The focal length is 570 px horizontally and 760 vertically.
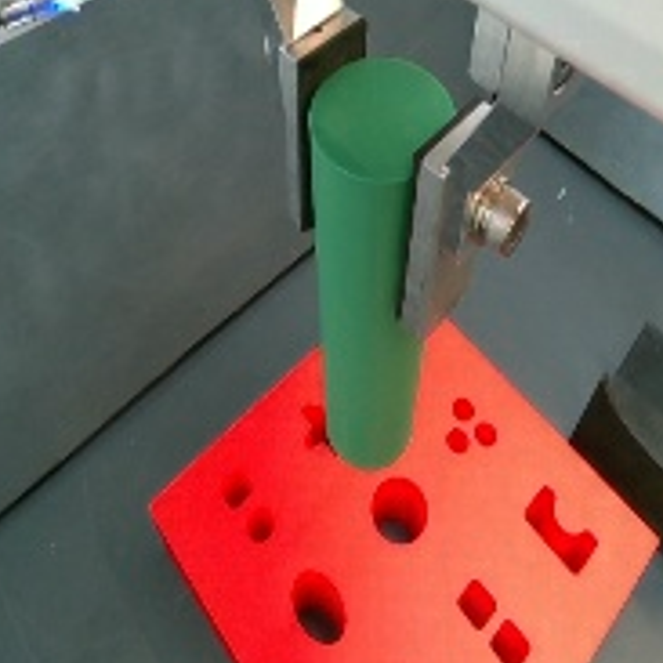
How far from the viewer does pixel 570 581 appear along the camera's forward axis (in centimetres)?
33.5

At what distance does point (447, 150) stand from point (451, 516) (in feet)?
0.892

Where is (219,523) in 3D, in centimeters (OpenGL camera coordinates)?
(-7.0, -9.0, -35.0)

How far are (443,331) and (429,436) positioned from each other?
2.77 inches

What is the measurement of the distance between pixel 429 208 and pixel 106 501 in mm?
364

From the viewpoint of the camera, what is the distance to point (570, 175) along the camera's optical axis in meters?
0.582

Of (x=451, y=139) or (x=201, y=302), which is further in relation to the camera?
(x=201, y=302)

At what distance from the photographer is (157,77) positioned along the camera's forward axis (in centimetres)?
44.7

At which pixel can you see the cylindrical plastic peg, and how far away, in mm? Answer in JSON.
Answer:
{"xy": [378, 259], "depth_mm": 133}

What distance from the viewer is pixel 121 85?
1.417 feet

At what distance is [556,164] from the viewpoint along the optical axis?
1.937ft

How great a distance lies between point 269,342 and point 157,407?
9.9 cm

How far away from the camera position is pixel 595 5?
67 millimetres

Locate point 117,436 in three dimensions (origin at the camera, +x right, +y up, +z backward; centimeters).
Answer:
(-16.5, -6.1, -43.6)

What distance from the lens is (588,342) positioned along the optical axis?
0.482 meters

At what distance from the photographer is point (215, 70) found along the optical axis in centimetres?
47.1

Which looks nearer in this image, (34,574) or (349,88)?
(349,88)

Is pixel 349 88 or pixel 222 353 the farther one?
pixel 222 353
